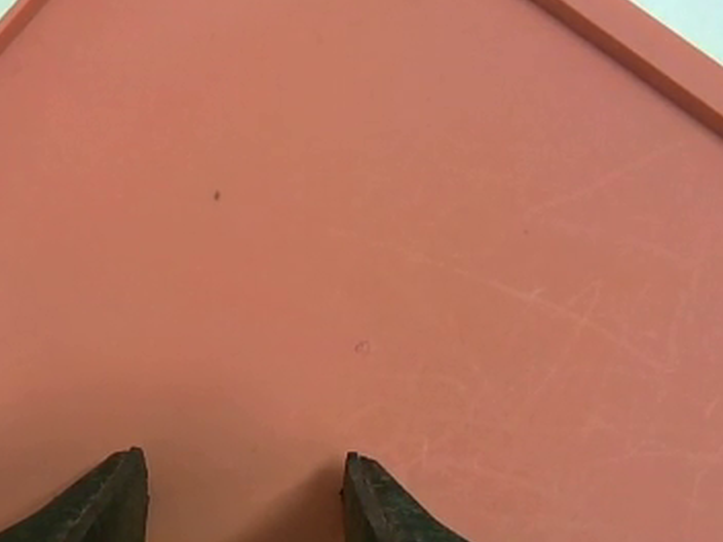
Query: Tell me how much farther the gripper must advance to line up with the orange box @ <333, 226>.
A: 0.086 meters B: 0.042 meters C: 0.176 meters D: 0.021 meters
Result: B
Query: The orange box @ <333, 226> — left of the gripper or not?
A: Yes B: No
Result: B
